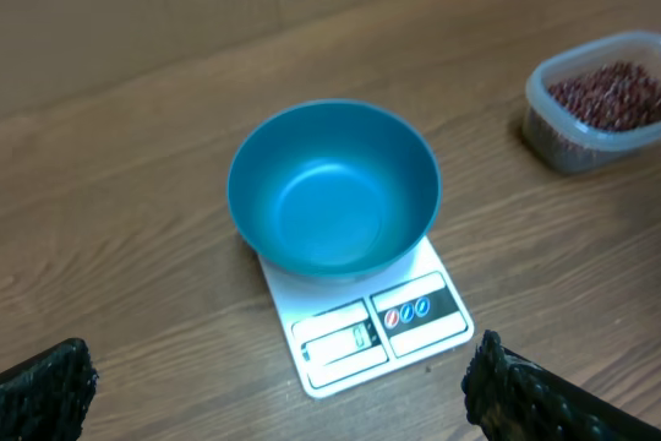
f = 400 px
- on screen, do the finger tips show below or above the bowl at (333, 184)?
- below
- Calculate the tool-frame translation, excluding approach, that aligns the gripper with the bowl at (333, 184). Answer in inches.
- right 1.8 in / down 2.6 in
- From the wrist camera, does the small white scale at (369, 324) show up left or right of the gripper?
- right
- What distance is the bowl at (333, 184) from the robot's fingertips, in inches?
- 12.0 in
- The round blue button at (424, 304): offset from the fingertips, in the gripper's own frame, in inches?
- right 4.7 in / down 5.7 in / forward 8.2 in
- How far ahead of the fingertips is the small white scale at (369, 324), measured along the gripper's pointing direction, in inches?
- 7.7 in
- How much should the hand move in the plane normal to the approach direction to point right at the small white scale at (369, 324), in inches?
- right 2.8 in / down 6.2 in
